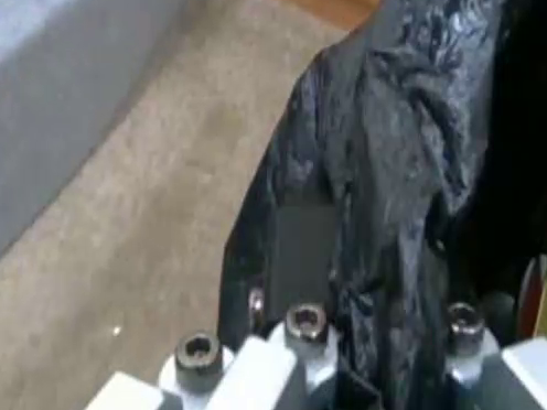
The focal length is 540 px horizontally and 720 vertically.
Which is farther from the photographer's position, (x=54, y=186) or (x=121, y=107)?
(x=121, y=107)

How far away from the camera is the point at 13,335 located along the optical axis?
1.626 feet

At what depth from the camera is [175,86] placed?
26.61 inches

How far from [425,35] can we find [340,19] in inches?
26.67

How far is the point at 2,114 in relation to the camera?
45.4 cm

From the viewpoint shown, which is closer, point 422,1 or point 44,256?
point 422,1

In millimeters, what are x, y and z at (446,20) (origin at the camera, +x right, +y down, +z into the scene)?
(35, -28, 108)

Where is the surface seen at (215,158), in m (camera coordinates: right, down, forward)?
(-0.065, -0.041, 0.628)

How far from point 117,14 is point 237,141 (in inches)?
6.82

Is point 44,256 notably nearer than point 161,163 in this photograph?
Yes

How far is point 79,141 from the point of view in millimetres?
568

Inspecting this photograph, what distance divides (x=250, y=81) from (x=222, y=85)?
0.126 ft

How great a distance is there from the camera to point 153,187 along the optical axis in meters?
0.597

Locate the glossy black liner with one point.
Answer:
(416, 130)

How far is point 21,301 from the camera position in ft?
1.682

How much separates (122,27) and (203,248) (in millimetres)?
193

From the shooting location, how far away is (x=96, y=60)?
543 mm

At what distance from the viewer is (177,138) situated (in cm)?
63.5
